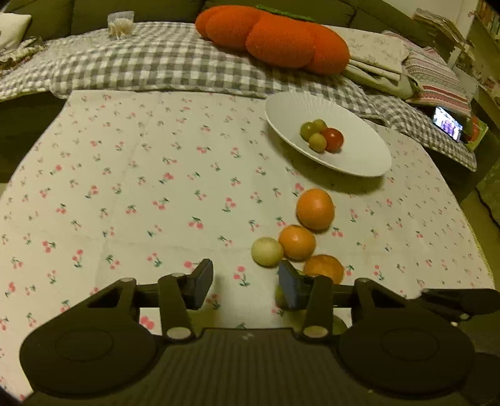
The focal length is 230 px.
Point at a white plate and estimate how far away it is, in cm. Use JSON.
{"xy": [365, 155], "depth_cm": 32.9}
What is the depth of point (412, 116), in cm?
48.9
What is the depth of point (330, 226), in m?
0.249
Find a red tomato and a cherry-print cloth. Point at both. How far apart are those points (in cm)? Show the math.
Red tomato: pixel (334, 137), depth ≈ 31.9 cm
Cherry-print cloth: pixel (141, 186), depth ≈ 23.1 cm
Offset in the image plane ≈ 25.7 cm
Depth offset = 31.9 − 23.1 = 8.8 cm
Distance = √(offset in the image plane² + depth offset²) = √(25.7² + 8.8²) = 27.2 cm
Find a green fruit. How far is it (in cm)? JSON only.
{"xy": [316, 140], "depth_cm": 30.8}
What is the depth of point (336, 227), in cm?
25.0
